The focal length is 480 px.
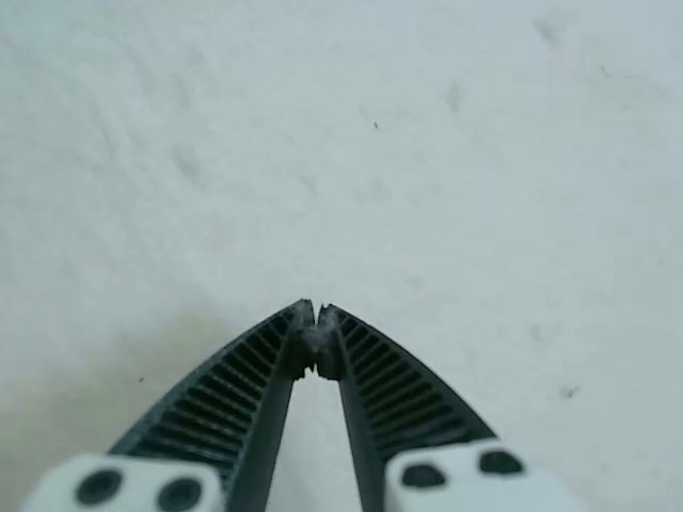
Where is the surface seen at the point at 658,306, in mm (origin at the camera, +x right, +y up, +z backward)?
(119, -22, -178)

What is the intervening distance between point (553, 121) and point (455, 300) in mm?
83

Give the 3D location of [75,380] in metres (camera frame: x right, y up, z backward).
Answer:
(-0.072, -0.037, -0.134)

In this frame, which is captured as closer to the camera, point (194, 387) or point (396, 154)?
point (194, 387)

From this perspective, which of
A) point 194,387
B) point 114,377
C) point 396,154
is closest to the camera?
point 194,387

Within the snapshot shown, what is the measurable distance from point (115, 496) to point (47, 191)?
0.11 m

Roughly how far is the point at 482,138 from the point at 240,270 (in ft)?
0.33

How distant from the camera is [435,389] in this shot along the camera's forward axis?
0.314ft

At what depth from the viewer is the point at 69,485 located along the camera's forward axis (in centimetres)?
7.2

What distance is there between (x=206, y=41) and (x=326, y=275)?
90 millimetres

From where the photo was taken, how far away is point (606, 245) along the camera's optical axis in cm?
17.9

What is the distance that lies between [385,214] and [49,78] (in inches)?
4.55

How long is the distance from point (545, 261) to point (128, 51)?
0.16 meters

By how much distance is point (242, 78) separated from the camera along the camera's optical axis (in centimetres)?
16.5

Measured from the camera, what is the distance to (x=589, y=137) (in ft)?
0.62

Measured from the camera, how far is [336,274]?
15.6 cm

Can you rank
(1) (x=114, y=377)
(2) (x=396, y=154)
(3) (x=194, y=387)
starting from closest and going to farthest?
(3) (x=194, y=387), (1) (x=114, y=377), (2) (x=396, y=154)

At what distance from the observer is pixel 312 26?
0.17 m

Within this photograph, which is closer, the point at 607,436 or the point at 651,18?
the point at 607,436

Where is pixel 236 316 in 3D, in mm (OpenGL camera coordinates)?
(-30, -21, -147)

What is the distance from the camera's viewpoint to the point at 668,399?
0.559 ft

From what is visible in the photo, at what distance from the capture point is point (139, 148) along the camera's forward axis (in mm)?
153

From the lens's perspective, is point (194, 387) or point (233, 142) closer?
point (194, 387)
